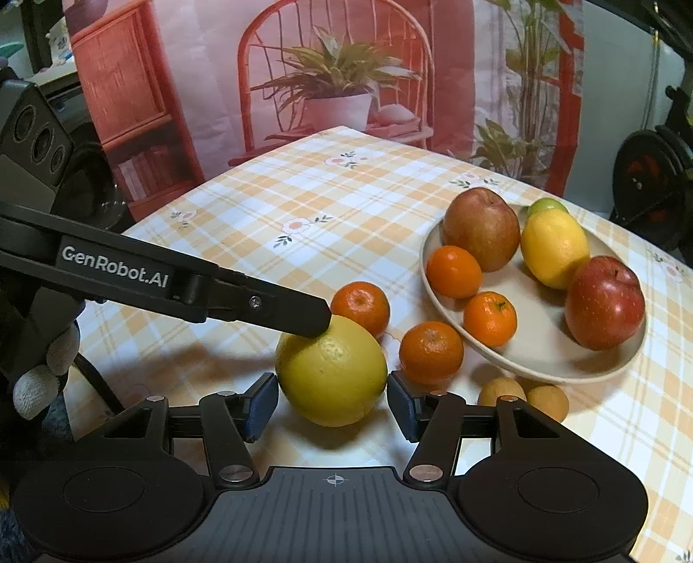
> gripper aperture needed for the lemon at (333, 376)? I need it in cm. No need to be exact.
5 cm
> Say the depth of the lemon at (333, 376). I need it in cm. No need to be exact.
12 cm
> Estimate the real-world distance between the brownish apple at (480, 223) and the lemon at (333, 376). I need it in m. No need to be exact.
0.16 m
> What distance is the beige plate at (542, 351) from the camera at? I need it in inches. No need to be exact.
7 in
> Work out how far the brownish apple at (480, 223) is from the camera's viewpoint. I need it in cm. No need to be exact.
21 cm
